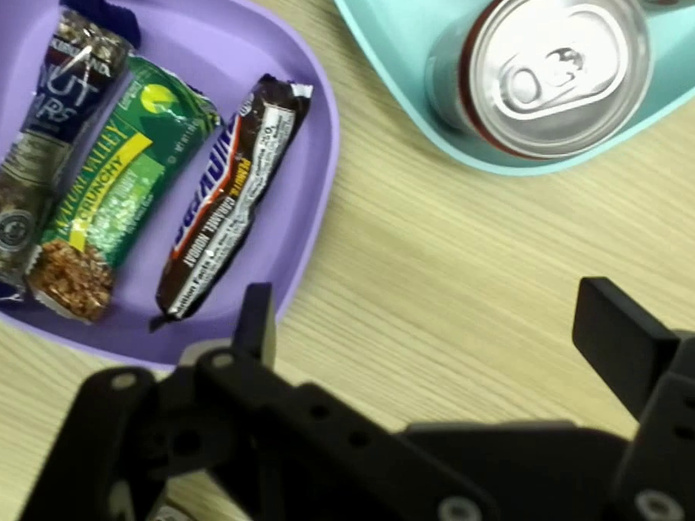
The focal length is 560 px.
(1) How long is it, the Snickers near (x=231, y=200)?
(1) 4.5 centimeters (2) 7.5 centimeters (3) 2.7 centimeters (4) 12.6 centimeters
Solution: (4)
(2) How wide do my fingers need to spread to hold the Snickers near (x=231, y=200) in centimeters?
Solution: 2.9 centimeters
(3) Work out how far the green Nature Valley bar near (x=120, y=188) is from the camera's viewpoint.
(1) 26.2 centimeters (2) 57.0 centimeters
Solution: (1)
